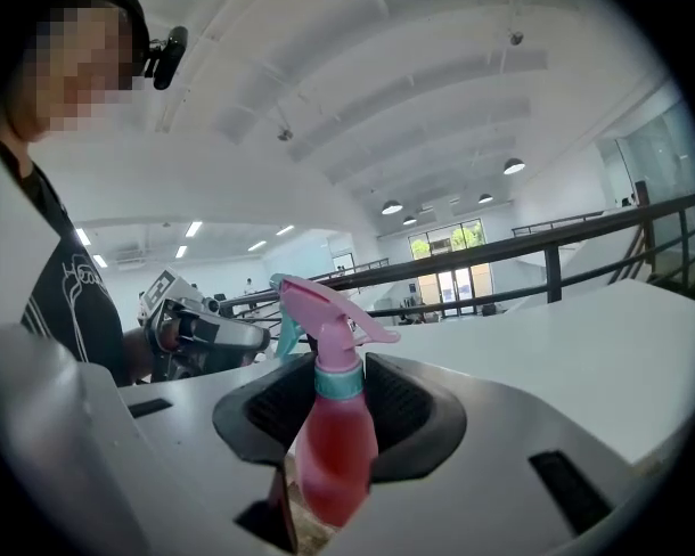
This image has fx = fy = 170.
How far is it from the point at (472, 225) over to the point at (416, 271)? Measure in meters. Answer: 8.306
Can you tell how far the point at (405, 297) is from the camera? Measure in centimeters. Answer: 854.5
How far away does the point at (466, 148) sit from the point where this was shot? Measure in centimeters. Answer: 378.1
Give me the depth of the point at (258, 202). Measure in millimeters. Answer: 2961
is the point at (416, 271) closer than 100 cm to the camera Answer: yep
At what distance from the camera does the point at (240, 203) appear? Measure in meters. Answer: 2.651
